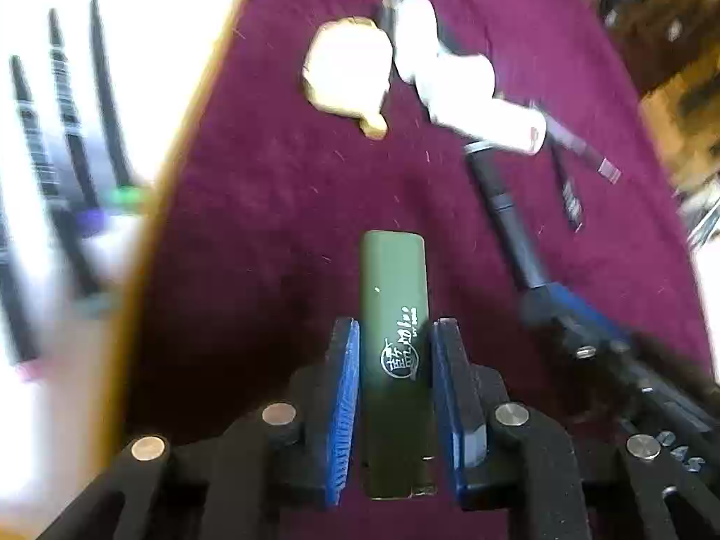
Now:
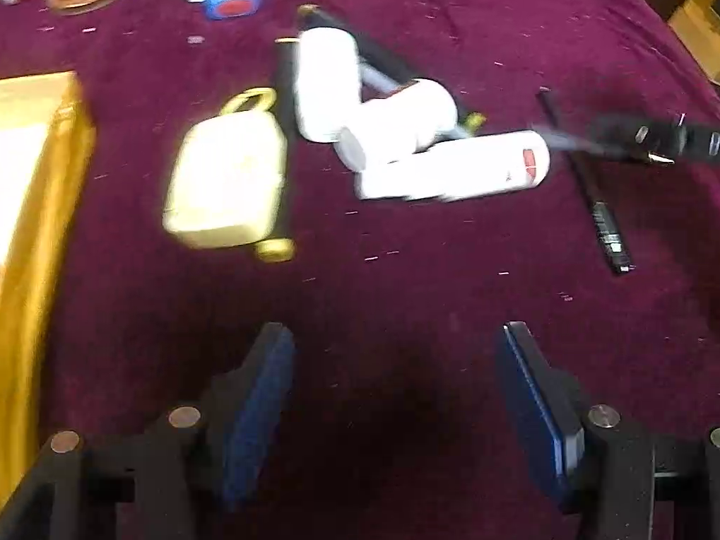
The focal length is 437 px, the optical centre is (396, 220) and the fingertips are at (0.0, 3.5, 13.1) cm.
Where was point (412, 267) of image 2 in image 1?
[453, 173]
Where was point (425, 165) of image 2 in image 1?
[475, 109]
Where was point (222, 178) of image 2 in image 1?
[354, 66]
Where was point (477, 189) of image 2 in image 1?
[498, 142]
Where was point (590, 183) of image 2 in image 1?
[563, 168]
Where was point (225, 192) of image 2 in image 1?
[357, 75]
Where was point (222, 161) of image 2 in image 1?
[353, 50]
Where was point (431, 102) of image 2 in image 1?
[483, 71]
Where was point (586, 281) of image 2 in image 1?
[551, 225]
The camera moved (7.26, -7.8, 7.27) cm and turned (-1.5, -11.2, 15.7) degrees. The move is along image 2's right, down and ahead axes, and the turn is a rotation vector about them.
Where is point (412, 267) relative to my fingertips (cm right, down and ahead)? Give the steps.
Same point in image 1: (453, 173)
Lens distortion: small
Without the rotation = (453, 173) rotated by (1.5, 11.2, -15.7) degrees = (525, 133)
Disparity in y = 133 − 267 = -134 px
Pixels from centre = 133 − 220 = -87 px
Depth = (focal length × move down − pixels from centre × move ahead) / disparity = (437 × (-7.8) − (-87) × 7.27) / (-134) = (-3408.6 − (-632.49)) / (-134) = -2776.11 / (-134) = 20.7 cm
Right of the camera = (x − centre x) × depth / focal length = (412 − 396) × 20.7 / 437 = 0.8 cm
Down from the camera = (y − centre y) × depth / focal length = (267 − 220) × 20.7 / 437 = 2.2 cm
Offset = (right, down, depth) − fingertips = (0.8, 2.2, 20.7) − (0.0, 3.5, 13.1) = (0.8, -1.3, 7.6) cm
Would the fingertips close on that exact spot? no
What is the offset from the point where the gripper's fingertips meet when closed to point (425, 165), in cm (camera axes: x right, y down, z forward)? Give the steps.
Same point in image 1: (475, 109)
Lens distortion: small
Without the rotation = (475, 109) rotated by (1.5, 11.2, -15.7) degrees = (530, 61)
Disparity in x = 530 − 425 = 105 px
Pixels from centre = 530 − 396 = 134 px
Depth = (focal length × move right − pixels from centre × move ahead) / disparity = (437 × 7.26 − 134 × 7.27) / 105 = (3172.62 − 974.18) / 105 = 2198.44 / 105 = 20.9 cm
Right of the camera = (x − centre x) × depth / focal length = (425 − 396) × 20.9 / 437 = 1.4 cm
Down from the camera = (y − centre y) × depth / focal length = (165 − 220) × 20.9 / 437 = -2.6 cm
Offset = (right, down, depth) − fingertips = (1.4, -2.6, 20.9) − (0.0, 3.5, 13.1) = (1.4, -6.1, 7.8) cm
Would the fingertips close on that exact spot? no
